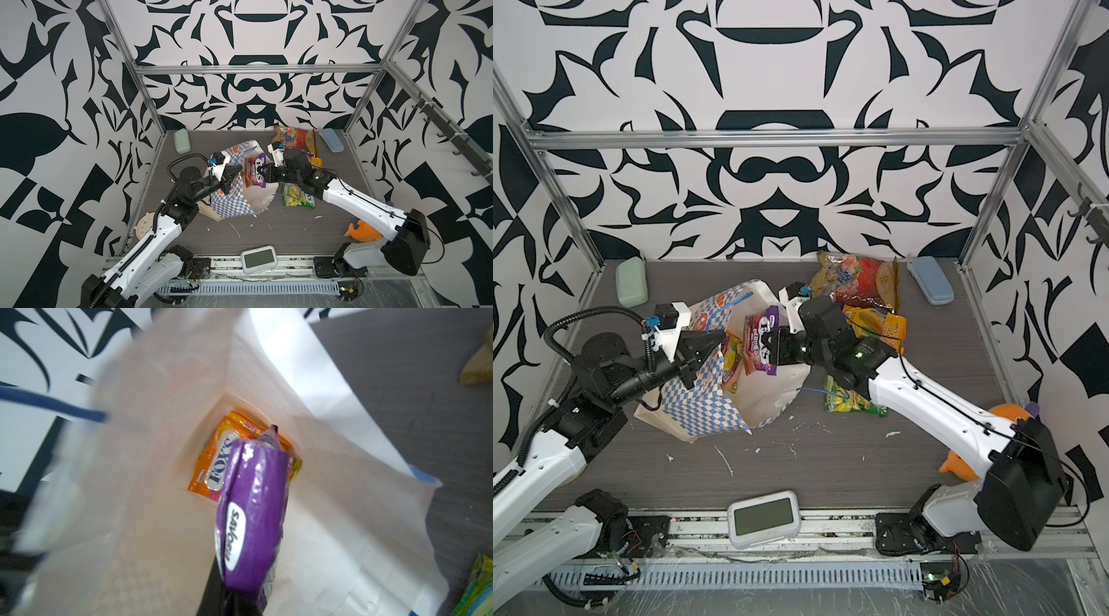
Is the gap between the camera and the orange-pink packet at (213, 465) smaller than 16 inches? Yes or no?

yes

Tell me the distance between the camera and the surface at (257, 580). Report lengths in inches.

approximately 2.4 inches

How far is the surface at (433, 397) to the orange-pink packet at (213, 465) in inches?

approximately 13.3 inches

Has the surface at (421, 321) got more than 20 inches of space between it and the camera? Yes or no?

no

Between the surface at (412, 330) and the surface at (42, 340), which is further from where the shot was taken?

the surface at (42, 340)

Straight-line distance, the surface at (421, 321) to the surface at (412, 330) in inches?

approximately 0.6 inches

What is the distance between the surface at (33, 383) and the surface at (42, 340), measured point to point in inches?

approximately 3.8 inches

Which one is closer up, the surface at (395, 352) or the surface at (33, 383)?

the surface at (395, 352)

